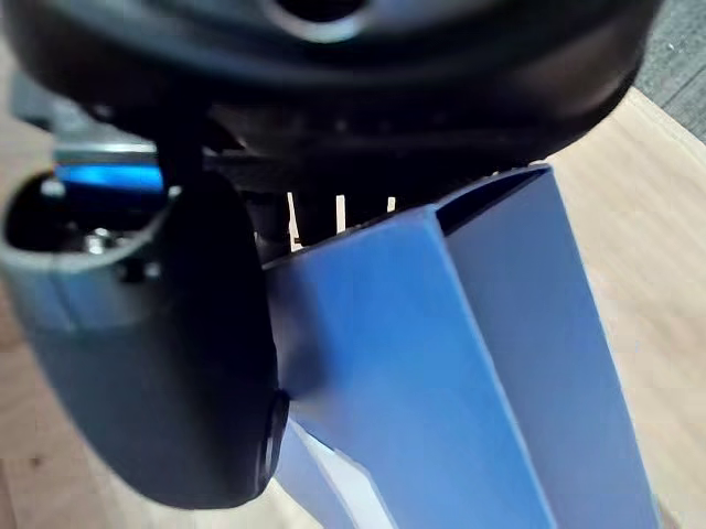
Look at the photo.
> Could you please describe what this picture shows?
The picture shows a close view of a black robotic gripper next to a blue, folder-like object with flat sides, above a light wooden surface.
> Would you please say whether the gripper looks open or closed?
It isn't clear whether the gripper is open or closed, as only one finger can be plainly seen and the rest is hidden.
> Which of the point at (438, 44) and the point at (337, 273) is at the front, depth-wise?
the point at (438, 44)
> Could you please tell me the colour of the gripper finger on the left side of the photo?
The gripper finger on the left is black.
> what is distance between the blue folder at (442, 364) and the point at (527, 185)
0.038 m
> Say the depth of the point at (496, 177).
0.060 m
